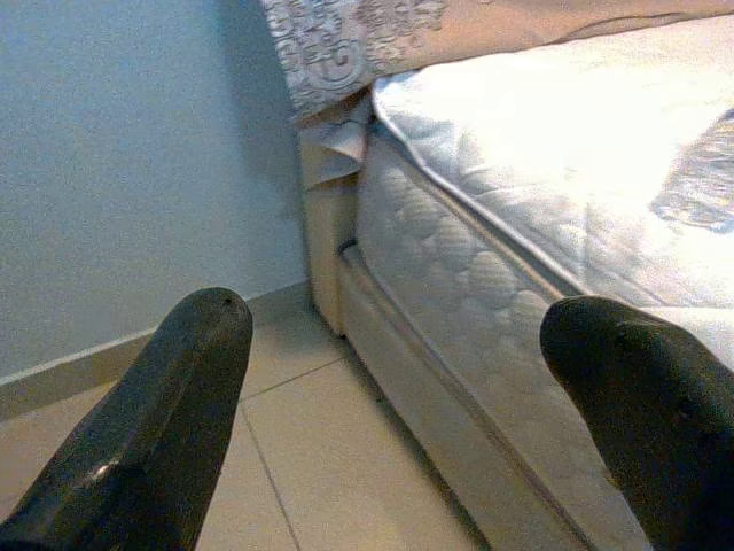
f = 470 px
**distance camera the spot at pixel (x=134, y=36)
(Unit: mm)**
Maybe 637 mm.

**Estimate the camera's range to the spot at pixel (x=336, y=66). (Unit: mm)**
Roughly 560 mm from the viewpoint.

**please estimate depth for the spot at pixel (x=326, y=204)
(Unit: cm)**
77.9 cm, roughly.

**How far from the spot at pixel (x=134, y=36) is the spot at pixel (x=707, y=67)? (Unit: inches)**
Looks like 30.7 in.

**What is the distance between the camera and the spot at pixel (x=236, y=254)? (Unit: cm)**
The spot at pixel (x=236, y=254) sits about 90.4 cm away.

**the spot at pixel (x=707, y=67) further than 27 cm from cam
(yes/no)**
yes

